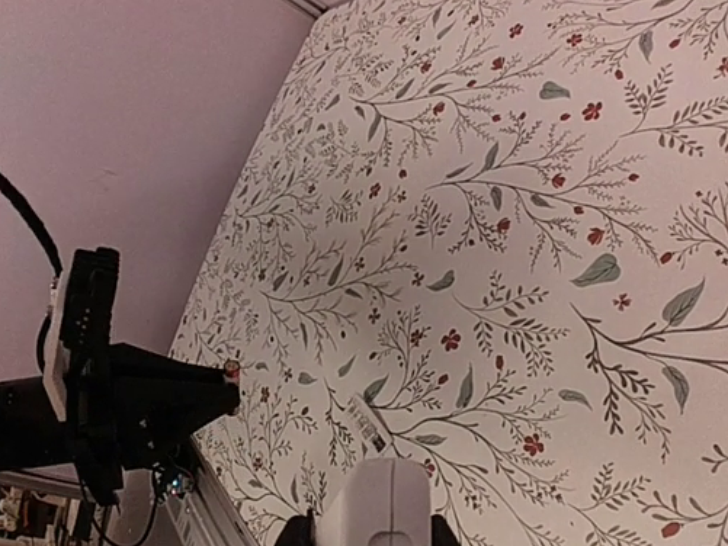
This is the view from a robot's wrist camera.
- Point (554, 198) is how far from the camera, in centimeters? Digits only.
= 32.9
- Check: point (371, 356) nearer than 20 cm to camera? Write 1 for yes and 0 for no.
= 0
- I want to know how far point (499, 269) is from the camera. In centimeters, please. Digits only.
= 34.7
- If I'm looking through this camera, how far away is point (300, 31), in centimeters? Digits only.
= 86.0
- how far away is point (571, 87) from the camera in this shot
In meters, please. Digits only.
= 0.343
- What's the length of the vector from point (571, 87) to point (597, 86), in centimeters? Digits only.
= 2.4
